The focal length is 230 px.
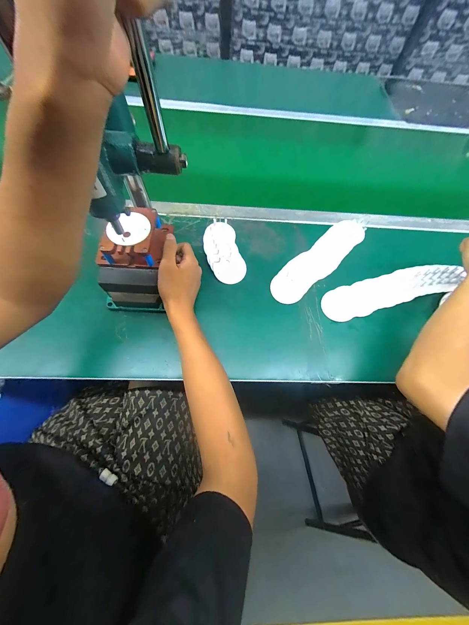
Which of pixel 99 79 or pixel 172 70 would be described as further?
pixel 172 70

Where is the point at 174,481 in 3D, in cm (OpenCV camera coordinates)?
(-10.5, 29.4, 40.2)

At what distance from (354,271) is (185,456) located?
19.17 inches

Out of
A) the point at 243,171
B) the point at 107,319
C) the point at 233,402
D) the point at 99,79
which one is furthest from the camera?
the point at 243,171

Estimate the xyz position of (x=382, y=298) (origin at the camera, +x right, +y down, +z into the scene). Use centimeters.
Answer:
(28.6, -2.7, 44.7)

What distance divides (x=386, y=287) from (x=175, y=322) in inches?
16.14

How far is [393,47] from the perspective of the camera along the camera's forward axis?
149.1 centimetres

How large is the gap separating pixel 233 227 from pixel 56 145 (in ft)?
1.214

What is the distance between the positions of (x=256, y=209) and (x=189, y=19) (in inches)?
68.94

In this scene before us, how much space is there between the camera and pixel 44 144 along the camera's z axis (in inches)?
6.03

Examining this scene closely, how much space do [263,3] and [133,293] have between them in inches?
76.67

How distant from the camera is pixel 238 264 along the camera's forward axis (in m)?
0.456

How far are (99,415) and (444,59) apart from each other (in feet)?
8.721

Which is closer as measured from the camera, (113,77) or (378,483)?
(113,77)

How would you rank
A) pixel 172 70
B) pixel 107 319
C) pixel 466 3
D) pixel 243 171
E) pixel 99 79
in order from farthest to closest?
pixel 466 3
pixel 172 70
pixel 243 171
pixel 107 319
pixel 99 79

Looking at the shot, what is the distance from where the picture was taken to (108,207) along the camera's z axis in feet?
0.853

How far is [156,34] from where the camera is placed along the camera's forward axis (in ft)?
4.697

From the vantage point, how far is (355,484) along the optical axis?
0.519 metres

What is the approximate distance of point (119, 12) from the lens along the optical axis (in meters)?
0.131

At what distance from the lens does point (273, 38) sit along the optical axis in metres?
1.429

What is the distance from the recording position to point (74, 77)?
0.427 ft

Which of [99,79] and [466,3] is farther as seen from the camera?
[466,3]

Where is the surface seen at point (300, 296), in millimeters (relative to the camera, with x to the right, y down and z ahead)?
(126, -30, 440)
